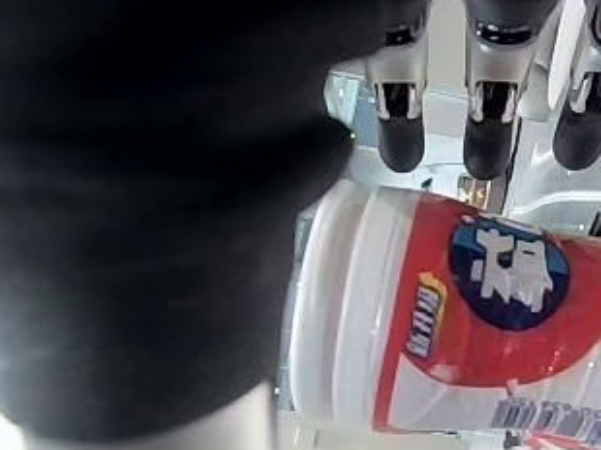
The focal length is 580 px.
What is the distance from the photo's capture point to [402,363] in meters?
0.11

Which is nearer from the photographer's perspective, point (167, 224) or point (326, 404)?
point (167, 224)

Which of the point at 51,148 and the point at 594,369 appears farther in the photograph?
the point at 594,369

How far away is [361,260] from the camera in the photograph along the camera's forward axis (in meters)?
0.12

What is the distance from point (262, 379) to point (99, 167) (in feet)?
0.10

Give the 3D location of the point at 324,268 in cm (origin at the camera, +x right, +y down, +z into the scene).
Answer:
(0.5, 0.9, 11.7)

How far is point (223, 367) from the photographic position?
64 millimetres

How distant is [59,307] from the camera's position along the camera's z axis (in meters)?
0.06

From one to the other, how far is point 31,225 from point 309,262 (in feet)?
0.22

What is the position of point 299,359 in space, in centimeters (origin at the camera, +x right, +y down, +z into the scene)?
(0.0, 2.7, 11.7)

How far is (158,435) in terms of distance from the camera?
0.211ft

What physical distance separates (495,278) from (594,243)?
3.1 cm

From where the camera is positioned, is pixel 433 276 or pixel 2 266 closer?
pixel 2 266

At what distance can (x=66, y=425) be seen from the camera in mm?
65

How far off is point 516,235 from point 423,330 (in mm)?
34

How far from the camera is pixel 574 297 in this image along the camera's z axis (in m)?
0.12

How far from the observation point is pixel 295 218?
62 mm

